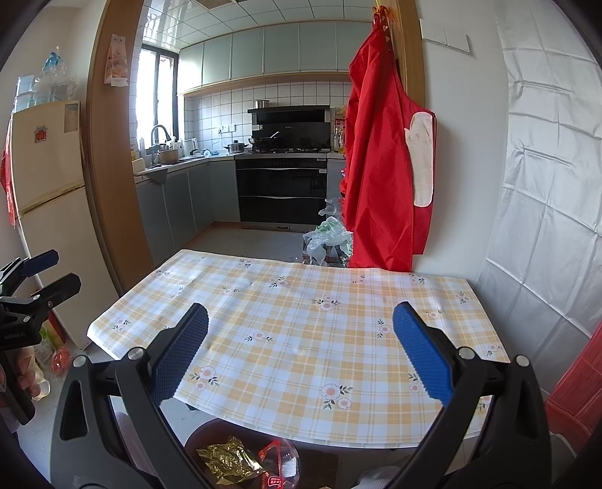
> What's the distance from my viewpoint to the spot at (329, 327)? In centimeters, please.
It's about 55.6cm away.
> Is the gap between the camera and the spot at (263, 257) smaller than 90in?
yep
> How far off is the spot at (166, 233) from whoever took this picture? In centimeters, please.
Close to 164.8cm.
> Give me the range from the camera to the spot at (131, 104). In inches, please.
Estimated at 58.2in.
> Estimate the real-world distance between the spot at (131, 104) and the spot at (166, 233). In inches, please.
54.2in or so.
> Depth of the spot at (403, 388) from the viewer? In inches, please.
I'd estimate 14.6in.
